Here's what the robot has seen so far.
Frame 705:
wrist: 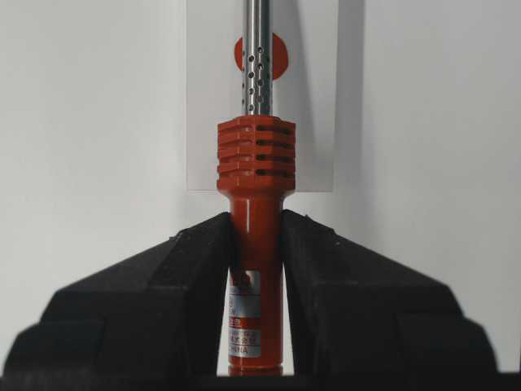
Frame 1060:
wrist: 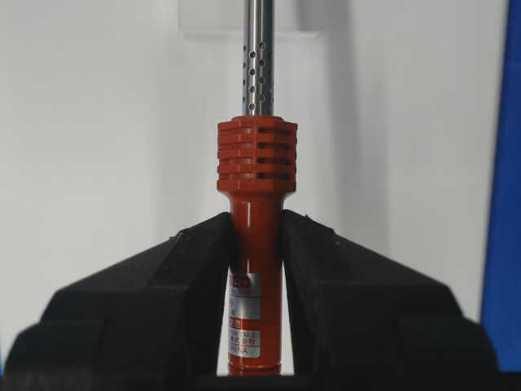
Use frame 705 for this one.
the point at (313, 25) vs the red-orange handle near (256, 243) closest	the red-orange handle near (256, 243)
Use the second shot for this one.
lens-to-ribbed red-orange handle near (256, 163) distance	0.152 m
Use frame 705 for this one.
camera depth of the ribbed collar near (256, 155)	0.153 m
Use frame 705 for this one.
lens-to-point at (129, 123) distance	0.210 m
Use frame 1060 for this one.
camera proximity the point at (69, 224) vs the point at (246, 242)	the point at (246, 242)
